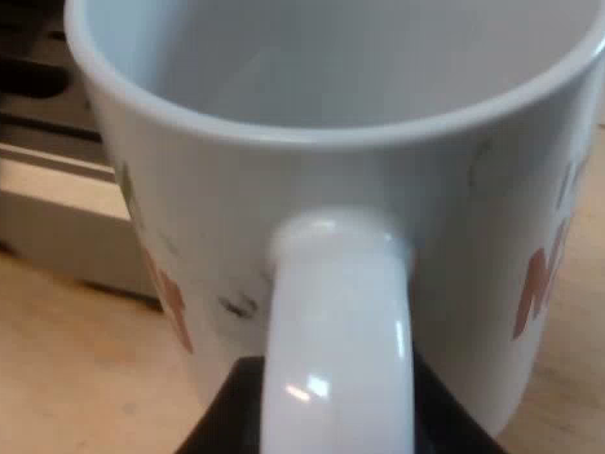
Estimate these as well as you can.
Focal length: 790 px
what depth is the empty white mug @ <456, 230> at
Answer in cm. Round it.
Roughly 11 cm.
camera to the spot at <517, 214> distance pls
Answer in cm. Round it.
Roughly 12 cm.
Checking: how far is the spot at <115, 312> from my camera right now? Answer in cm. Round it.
Roughly 31 cm.
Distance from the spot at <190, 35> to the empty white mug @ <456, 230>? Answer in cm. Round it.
Roughly 7 cm.
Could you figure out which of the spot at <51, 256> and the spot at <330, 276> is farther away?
The spot at <51, 256>.
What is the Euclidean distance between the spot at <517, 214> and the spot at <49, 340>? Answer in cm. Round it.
Roughly 23 cm.
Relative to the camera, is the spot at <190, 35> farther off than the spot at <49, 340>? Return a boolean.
False
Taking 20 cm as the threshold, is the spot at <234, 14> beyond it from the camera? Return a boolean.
False
